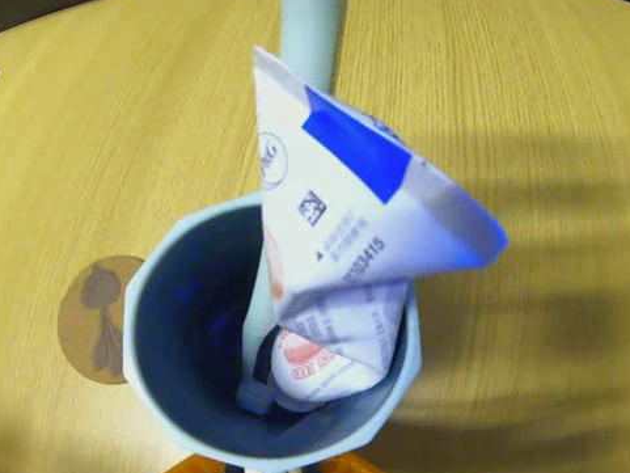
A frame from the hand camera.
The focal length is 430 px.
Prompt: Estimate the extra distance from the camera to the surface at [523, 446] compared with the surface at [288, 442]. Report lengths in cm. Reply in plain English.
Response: About 6.8 cm further away.

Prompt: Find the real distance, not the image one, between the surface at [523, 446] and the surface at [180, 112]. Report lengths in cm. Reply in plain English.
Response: It's about 32.6 cm.

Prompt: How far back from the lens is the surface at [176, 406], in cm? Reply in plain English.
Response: Roughly 9.9 cm from the viewpoint.

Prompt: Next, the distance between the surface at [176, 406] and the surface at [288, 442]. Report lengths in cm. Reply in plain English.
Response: They're about 3.3 cm apart.

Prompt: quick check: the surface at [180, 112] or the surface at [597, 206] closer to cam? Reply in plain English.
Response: The surface at [597, 206] is closer.

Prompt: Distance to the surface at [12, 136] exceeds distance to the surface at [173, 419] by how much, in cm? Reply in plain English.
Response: By about 22.6 cm.

